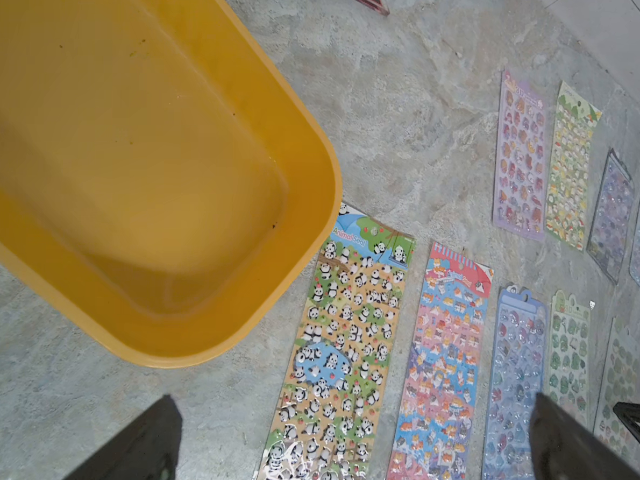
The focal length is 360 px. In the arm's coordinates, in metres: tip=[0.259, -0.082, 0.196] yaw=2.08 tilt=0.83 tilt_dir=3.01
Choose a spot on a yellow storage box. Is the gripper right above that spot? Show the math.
Yellow storage box: at (318, 180)
Going straight down, the gripper lands at: (239, 335)
Gap right in the picture ≈ 0.058 m
Gap up in the picture ≈ 0.090 m
Picture right, in the arm's axes = (cos(yaw), sin(yaw)) = (cos(2.08), sin(2.08)) = (-0.487, 0.873)
Picture up, in the arm's axes = (-sin(yaw), cos(yaw)) = (-0.873, -0.487)
Move = gap right × picture right + gap up × picture up = 0.058 × (-0.487, 0.873) + 0.090 × (-0.873, -0.487) = (-0.107, 0.007) m
Goal = tip + move = (0.259, -0.082) + (-0.107, 0.007) = (0.152, -0.075) m
Length of the move = √((-0.107)² + 0.007²) = 0.107 m
Lined up (within 0.02 m)? 0.107 ≥ 0.02, so no
